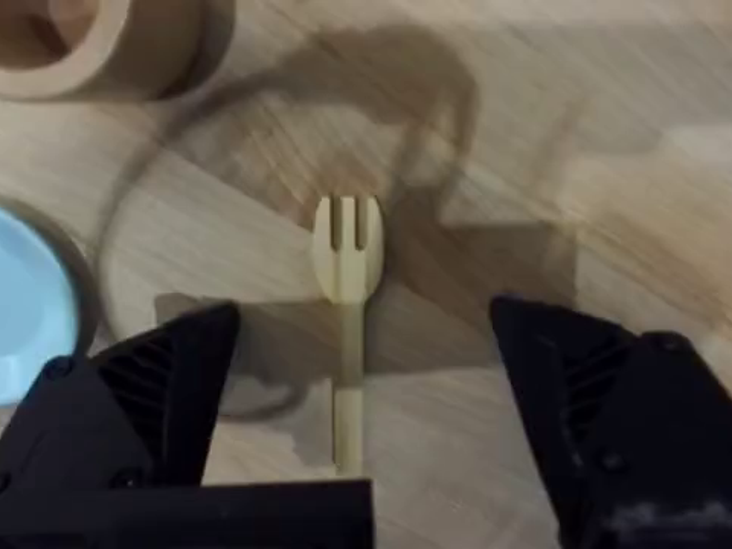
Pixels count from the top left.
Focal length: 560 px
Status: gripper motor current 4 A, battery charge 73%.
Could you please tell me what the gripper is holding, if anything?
The gripper does not appear to be holding anything, as its jaws are open.
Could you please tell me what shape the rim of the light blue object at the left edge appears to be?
The rim of the light blue object appears to be round.
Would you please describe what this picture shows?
The picture shows a pale wooden fork lying on a wooden surface between the open black jaws of a gripper, with part of a light blue round object and a round wooden object at the left.
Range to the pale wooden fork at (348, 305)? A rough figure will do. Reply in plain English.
I'd say 201 millimetres.
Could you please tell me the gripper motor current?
The gripper motor current is 4 A.
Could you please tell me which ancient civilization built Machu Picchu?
Machu Picchu was built by the Inca civilization.
